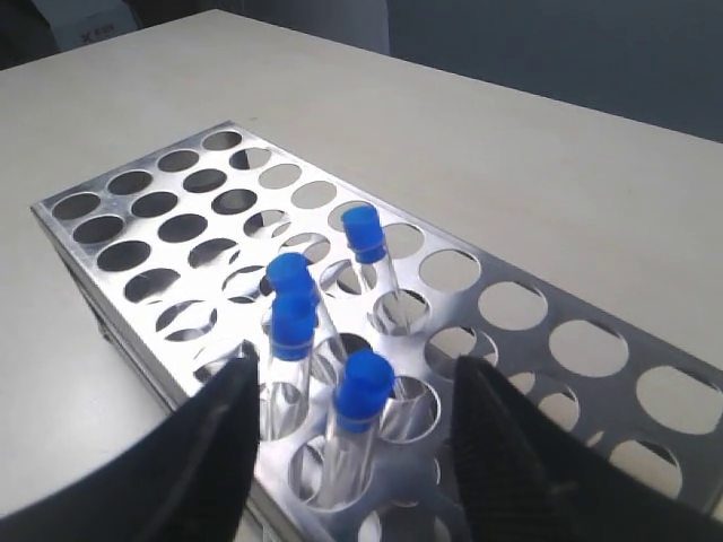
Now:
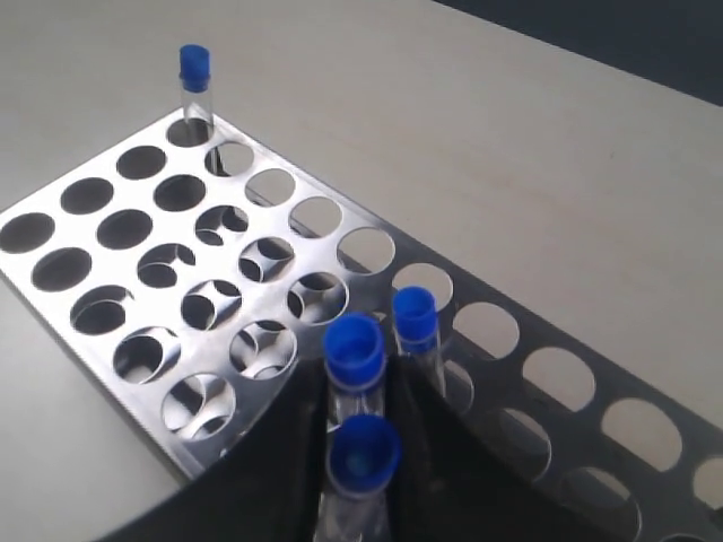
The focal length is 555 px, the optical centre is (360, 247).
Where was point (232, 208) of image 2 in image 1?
[245, 190]
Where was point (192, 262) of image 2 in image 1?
[204, 226]
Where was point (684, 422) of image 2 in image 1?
[629, 340]
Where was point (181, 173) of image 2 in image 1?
[208, 167]
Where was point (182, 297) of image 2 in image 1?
[191, 249]
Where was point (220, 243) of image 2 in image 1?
[230, 214]
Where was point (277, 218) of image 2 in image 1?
[281, 196]
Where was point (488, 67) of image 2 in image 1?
[513, 126]
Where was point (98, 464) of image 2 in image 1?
[112, 427]
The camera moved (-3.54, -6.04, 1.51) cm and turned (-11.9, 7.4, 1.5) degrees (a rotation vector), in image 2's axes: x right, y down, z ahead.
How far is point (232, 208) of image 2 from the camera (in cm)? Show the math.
Match in image 1: (245, 190)
Lens distortion: small
Without the rotation = (245, 190) rotated by (11.9, -7.4, -1.5) degrees = (157, 69)
Parallax in y = 69 − 208 = -139 px
Pixels from centre = 69 − 247 = -178 px
Depth = (focal length × move down − pixels from centre × move ahead) / parallax = (555 × (-6.04) − (-178) × 1.51) / (-139) = (-3352.2 − (-268.78)) / (-139) = -3083.42 / (-139) = 22.2 cm
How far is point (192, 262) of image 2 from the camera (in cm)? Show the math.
Match in image 1: (204, 226)
Lens distortion: small
Without the rotation = (204, 226) rotated by (11.9, -7.4, -1.5) degrees = (115, 109)
Parallax in y = 109 − 262 = -153 px
Pixels from centre = 109 − 247 = -138 px
Depth = (focal length × move down − pixels from centre × move ahead) / parallax = (555 × (-6.04) − (-138) × 1.51) / (-153) = (-3352.2 − (-208.38)) / (-153) = -3143.82 / (-153) = 20.5 cm
